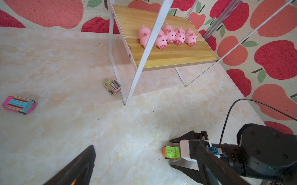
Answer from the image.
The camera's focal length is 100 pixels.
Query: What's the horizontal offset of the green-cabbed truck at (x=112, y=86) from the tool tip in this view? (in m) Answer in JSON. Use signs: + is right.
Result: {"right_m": -0.095}
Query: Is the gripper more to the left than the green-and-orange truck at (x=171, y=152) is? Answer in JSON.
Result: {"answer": true}
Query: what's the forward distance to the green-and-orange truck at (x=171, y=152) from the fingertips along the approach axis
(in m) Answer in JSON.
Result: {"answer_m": 0.120}
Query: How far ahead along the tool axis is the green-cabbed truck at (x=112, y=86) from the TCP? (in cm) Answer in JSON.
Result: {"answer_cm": 21.8}
